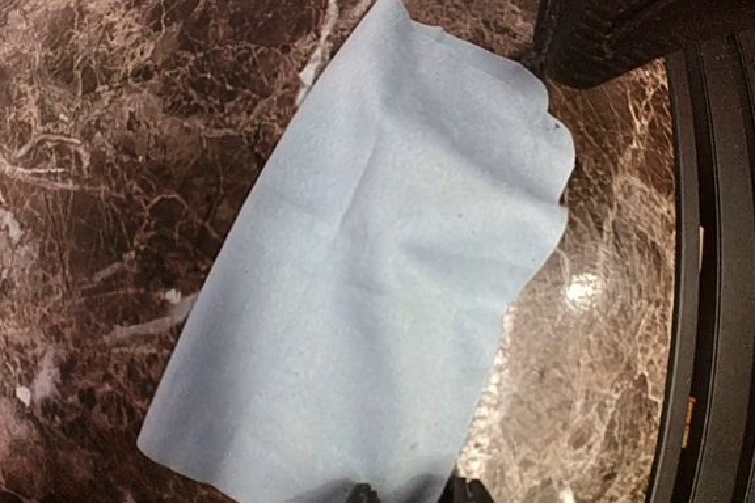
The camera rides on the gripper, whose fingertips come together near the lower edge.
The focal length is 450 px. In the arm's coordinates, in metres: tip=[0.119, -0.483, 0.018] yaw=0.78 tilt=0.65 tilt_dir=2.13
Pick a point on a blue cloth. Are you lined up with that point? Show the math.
Blue cloth: pixel (382, 274)
Going straight down, the gripper lands at: (416, 494)
Gap right in the picture: about -0.007 m
Gap up in the picture: about 0.052 m
Picture right, in the arm's axes = (cos(yaw), sin(yaw)) = (cos(0.78), sin(0.78)) = (0.711, 0.703)
Picture up, in the arm's axes = (-sin(yaw), cos(yaw)) = (-0.703, 0.711)
Move = gap right * picture right + gap up * picture up = -0.007 * (0.711, 0.703) + 0.052 * (-0.703, 0.711) = (-0.042, 0.032) m
Goal = tip + move = (0.119, -0.483) + (-0.042, 0.032) = (0.077, -0.451) m
Distance to move = sqrt((-0.042)^2 + 0.032^2) = 0.053 m
Lined up (within 0.02 m)? 0.053 >= 0.02, so no
